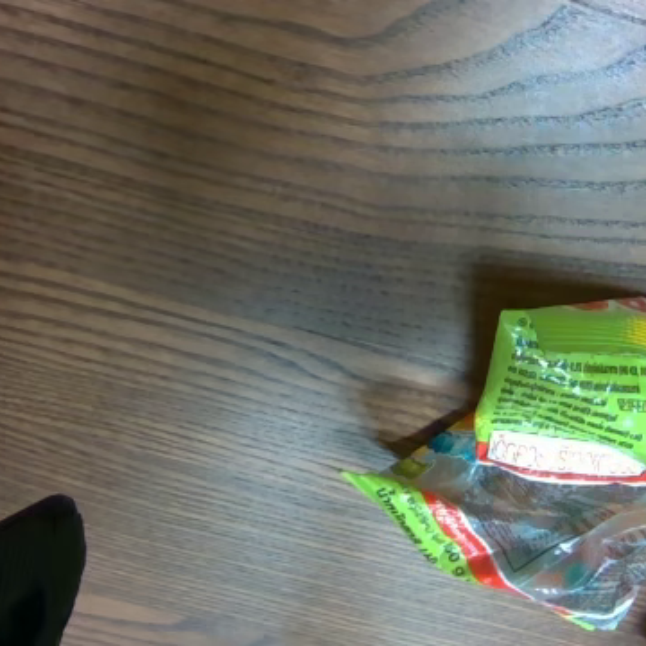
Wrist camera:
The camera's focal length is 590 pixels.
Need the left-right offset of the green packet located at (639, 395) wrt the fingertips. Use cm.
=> Maybe 7.1 cm right.
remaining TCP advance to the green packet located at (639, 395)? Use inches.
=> Still 2.5 in.
